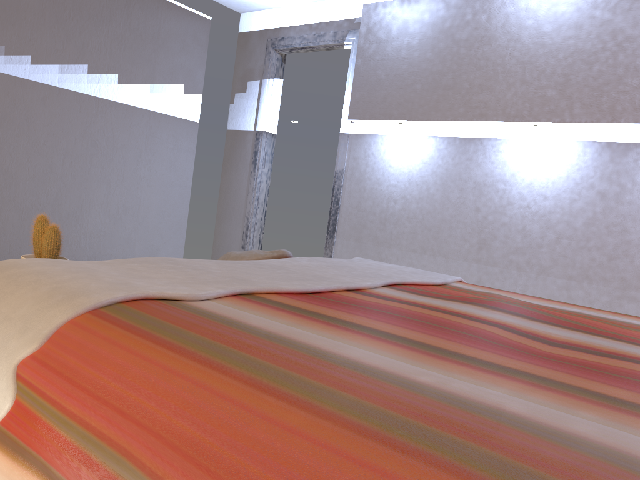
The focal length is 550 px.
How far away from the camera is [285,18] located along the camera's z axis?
478 cm

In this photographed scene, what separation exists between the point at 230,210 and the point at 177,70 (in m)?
1.30

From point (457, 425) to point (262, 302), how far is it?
673 millimetres

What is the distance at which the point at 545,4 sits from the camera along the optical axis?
3217 millimetres

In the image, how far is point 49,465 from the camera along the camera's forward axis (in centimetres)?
82

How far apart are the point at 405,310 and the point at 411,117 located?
8.51 feet

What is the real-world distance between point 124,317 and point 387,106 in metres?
3.15

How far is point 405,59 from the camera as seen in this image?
378 cm

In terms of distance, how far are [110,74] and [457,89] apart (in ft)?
8.47

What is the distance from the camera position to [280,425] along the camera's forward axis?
0.68m

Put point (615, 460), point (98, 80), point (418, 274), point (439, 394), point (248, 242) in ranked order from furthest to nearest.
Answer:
point (248, 242) > point (98, 80) > point (418, 274) > point (439, 394) > point (615, 460)

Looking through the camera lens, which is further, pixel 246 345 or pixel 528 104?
pixel 528 104

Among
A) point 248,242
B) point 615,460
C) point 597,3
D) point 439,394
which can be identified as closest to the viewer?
point 615,460

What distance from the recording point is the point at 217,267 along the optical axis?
1.64 m

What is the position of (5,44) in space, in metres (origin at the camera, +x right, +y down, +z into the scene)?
(-2.06, -1.28, 3.62)

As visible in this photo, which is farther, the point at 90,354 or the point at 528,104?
the point at 528,104

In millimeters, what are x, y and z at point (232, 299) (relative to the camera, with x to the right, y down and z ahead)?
(-200, 136, 1264)

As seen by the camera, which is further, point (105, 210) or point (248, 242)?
point (248, 242)

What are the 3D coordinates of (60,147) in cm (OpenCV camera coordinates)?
(-187, -67, 399)

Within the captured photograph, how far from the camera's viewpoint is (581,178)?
3.28 metres

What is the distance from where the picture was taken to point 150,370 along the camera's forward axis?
32.9 inches

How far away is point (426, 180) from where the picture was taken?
12.8 ft

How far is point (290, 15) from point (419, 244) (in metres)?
2.32
